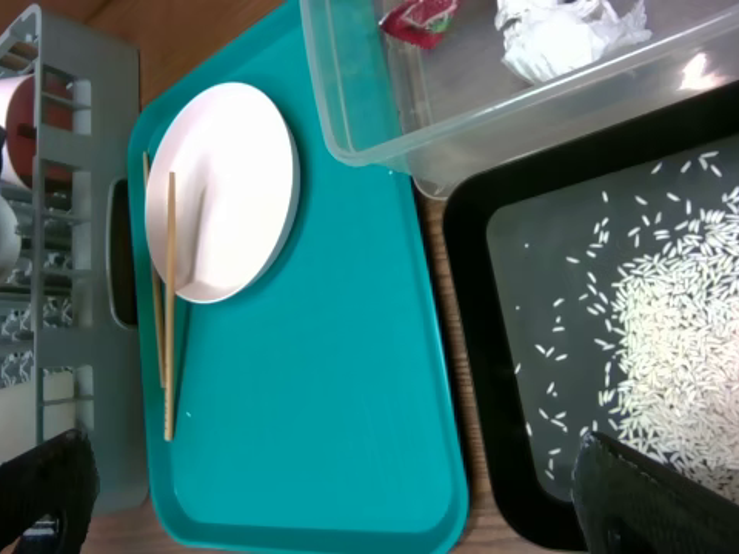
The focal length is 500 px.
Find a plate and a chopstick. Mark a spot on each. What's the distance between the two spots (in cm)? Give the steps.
Plate: at (225, 151), depth: about 43.8 cm
Chopstick: at (157, 283), depth: about 47.9 cm
Difference in the image plane: about 13.8 cm
Depth difference = 47.9 - 43.8 = 4.1 cm
Distance = sqrt(difference in the image plane^2 + depth difference^2) = sqrt(13.8^2 + 4.1^2) = 14.4 cm
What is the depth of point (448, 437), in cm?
29.8
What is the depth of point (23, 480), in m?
0.07
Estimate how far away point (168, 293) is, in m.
0.44
